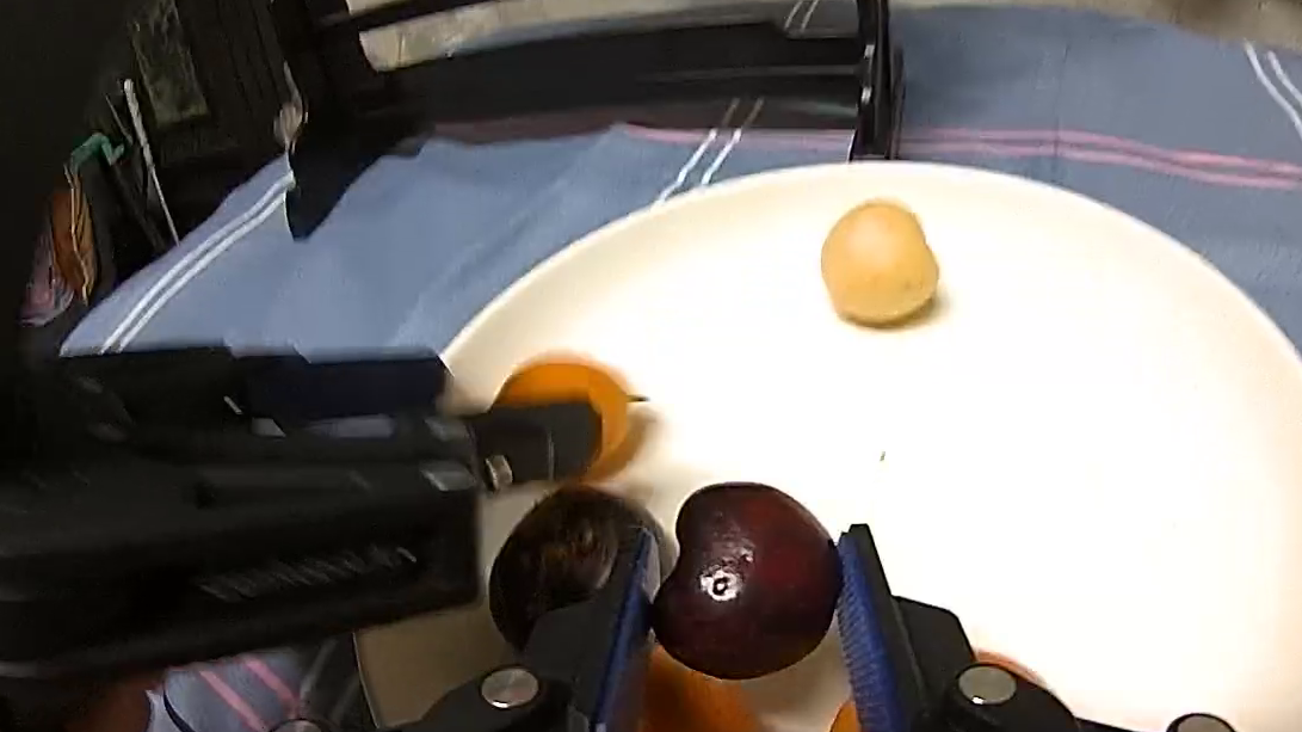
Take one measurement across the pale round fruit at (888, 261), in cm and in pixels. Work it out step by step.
True span ≈ 3.5 cm
Edges: (825, 286), (928, 246)
Span in pixels = √((928 − 825)² + (286 − 246)²) = 110 px
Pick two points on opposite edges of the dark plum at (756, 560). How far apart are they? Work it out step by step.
True span ≈ 3.2 cm
Edges: (722, 679), (777, 490)
Span in pixels = √((777 − 722)² + (679 − 490)²) = 197 px
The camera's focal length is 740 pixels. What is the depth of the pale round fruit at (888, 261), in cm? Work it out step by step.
Distance = focal length × true span / span in pixels = 740 × 3.5 / 110 = 23.5 cm
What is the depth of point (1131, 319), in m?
0.21
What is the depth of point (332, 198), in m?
0.40
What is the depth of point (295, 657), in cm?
17.0
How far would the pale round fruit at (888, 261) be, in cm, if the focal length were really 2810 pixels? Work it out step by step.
Distance = focal length × true span / span in pixels = 2810 × 3.5 / 110 = 89.4 cm
